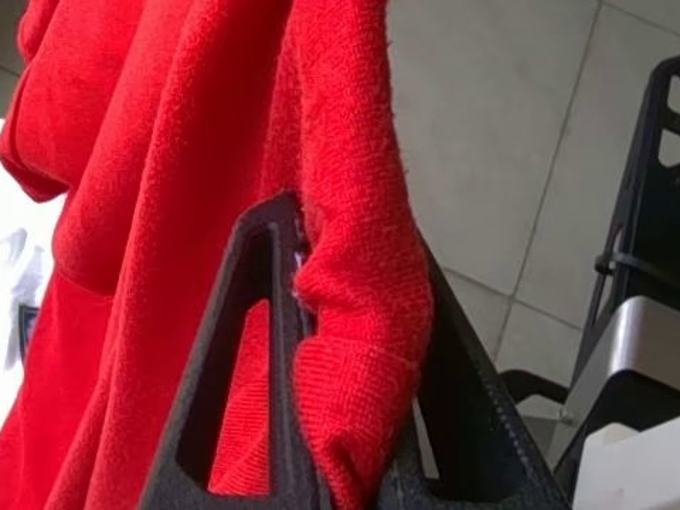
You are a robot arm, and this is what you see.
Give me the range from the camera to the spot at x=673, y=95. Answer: 69 cm
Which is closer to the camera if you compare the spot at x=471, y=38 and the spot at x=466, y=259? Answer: the spot at x=466, y=259
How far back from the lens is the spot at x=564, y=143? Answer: 140 cm
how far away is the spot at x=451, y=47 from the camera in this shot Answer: 144 cm
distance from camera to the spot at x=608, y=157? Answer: 141 cm
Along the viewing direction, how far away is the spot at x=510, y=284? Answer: 126 cm
